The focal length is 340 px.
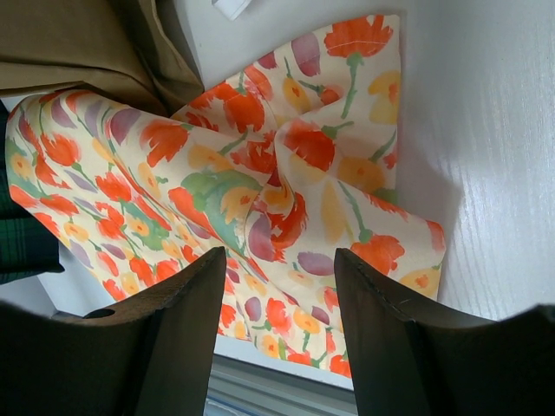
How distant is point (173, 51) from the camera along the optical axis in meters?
0.244

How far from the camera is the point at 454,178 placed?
0.193 m

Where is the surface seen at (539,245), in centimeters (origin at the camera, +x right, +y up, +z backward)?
(15.0, -1.8, -18.8)

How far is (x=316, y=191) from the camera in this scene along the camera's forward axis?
0.173 metres

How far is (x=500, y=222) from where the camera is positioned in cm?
19.1

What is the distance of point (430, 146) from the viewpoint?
192mm

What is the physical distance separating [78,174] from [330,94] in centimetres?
24.2

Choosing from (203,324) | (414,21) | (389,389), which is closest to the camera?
(389,389)

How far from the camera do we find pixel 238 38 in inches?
8.94

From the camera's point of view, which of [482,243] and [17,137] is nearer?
[482,243]

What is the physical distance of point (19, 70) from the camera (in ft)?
0.615

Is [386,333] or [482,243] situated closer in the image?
[386,333]

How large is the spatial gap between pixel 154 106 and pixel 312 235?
7.46 inches

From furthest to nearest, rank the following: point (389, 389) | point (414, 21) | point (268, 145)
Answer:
point (268, 145), point (414, 21), point (389, 389)

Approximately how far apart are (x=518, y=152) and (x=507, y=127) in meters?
0.015

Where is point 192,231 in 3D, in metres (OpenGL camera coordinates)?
(-0.074, -0.015, -0.280)

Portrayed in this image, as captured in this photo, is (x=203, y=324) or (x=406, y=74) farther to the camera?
(x=406, y=74)

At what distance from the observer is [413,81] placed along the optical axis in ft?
0.598

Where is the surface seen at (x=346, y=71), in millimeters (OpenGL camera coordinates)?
(35, 75, -174)

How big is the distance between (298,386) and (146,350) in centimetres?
35.0

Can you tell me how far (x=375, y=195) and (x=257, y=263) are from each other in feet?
0.275

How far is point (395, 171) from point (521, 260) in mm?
91

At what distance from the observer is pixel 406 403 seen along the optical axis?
0.069 m
